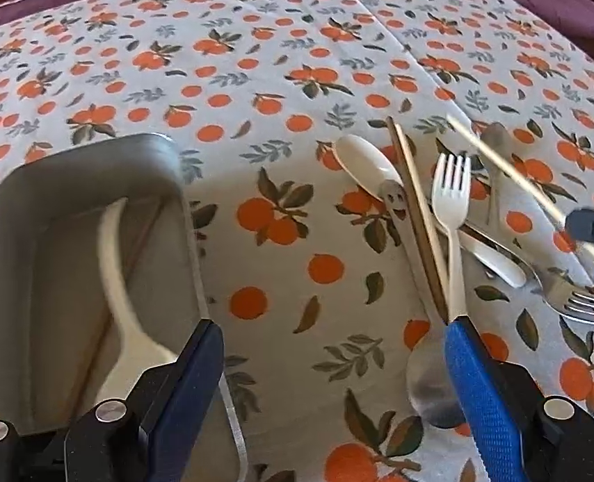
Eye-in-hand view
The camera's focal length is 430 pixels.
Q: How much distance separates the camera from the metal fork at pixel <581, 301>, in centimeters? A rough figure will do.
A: Roughly 23 cm.
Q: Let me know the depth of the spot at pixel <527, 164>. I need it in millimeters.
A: I'd estimate 310 mm.
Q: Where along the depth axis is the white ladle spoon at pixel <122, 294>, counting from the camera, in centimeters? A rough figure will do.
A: I'd say 23 cm.
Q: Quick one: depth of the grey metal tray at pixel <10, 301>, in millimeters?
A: I'd say 206 mm.
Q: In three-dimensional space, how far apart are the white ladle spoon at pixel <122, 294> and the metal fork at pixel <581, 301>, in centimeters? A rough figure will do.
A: Approximately 28 cm.
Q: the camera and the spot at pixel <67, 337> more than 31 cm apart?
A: No
